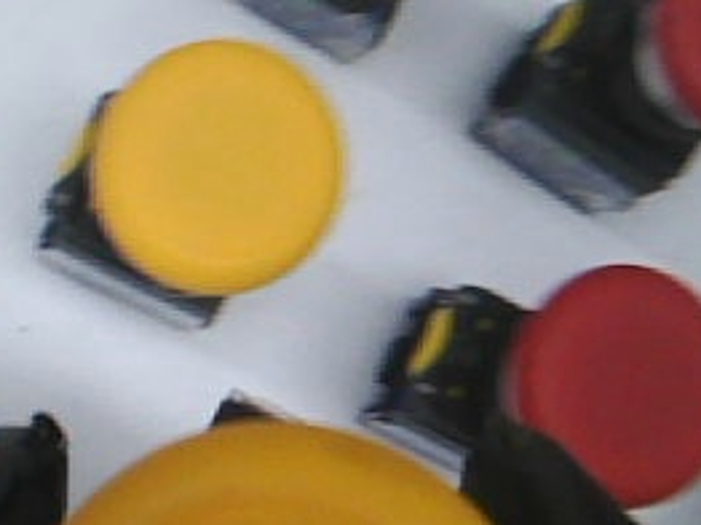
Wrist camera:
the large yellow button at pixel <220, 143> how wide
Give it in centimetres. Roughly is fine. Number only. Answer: 4
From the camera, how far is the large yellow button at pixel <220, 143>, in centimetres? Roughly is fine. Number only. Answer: 19
